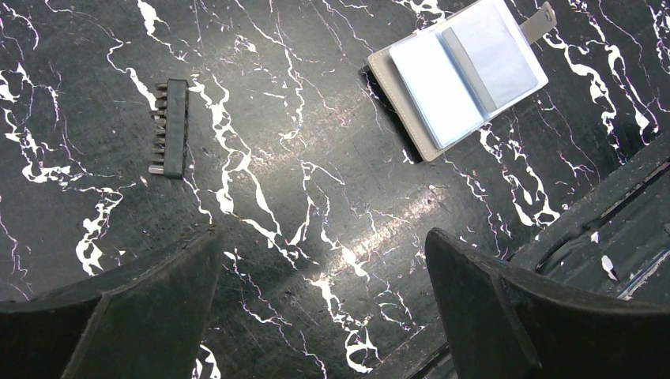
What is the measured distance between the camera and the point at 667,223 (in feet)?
1.160

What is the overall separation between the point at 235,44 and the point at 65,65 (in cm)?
13.0

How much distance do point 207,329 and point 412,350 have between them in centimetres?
17.1

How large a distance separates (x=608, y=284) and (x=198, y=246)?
1.300ft

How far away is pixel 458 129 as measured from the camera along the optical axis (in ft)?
0.975

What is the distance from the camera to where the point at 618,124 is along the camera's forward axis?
1.149 feet

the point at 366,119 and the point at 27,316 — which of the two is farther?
the point at 366,119

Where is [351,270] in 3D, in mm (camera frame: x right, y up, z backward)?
(19, -65, -288)

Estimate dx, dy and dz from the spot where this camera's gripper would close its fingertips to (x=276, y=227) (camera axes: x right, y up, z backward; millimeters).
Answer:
(-41, -11, -130)

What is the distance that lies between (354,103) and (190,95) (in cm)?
13.7

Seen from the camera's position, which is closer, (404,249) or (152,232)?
(152,232)

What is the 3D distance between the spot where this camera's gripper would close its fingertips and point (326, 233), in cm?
13.8

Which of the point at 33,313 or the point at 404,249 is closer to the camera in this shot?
the point at 33,313

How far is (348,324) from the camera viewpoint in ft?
0.932

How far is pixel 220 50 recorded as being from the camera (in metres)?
0.282

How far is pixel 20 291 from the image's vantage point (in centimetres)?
24.3

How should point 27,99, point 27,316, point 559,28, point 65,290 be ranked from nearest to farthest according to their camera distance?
point 27,316
point 65,290
point 27,99
point 559,28

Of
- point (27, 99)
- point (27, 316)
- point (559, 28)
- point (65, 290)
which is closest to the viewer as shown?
point (27, 316)

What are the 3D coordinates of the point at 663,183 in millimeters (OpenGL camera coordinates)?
(355, 10, -359)

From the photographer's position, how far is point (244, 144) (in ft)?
0.918

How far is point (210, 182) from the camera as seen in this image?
0.895ft

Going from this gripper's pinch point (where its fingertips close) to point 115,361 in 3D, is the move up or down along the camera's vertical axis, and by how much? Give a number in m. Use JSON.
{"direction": "down", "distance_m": 0.020}

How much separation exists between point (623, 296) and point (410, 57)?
0.314 meters

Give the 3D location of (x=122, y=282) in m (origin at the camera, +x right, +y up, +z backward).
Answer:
(-0.051, -0.022, -0.083)

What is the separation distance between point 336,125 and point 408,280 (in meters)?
0.149

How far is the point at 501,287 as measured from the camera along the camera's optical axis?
8.6cm

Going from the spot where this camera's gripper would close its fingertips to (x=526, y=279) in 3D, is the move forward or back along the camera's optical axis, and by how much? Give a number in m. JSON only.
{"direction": "back", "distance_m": 0.062}
